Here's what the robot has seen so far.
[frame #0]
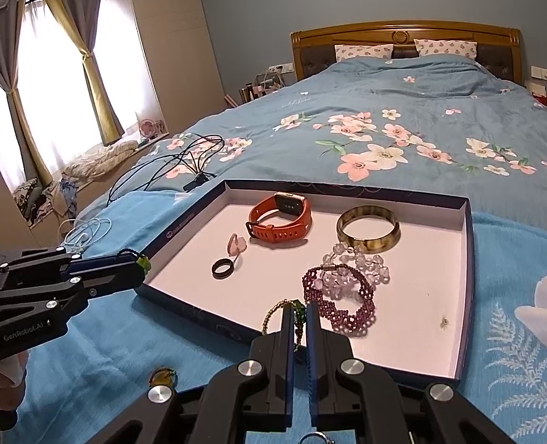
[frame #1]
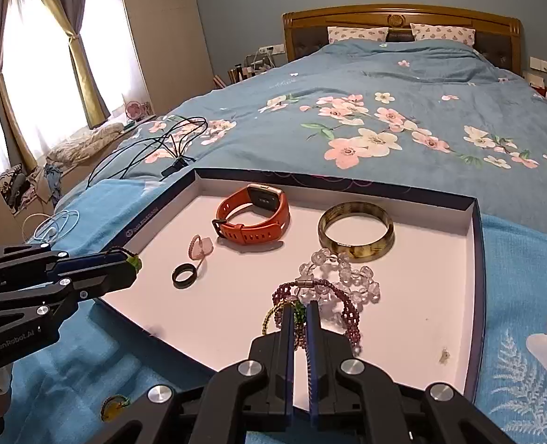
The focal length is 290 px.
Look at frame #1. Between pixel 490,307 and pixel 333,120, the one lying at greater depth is pixel 333,120.
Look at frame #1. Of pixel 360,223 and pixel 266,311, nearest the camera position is pixel 266,311.
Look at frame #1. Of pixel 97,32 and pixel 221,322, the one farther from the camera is pixel 97,32.
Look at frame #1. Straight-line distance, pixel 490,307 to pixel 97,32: 2929 mm.
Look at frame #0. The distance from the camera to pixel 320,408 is 62 mm.
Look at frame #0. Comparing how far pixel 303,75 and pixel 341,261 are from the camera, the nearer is pixel 341,261.
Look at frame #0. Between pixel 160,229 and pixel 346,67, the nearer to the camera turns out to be pixel 160,229.
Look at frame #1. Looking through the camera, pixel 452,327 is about 144 mm away.
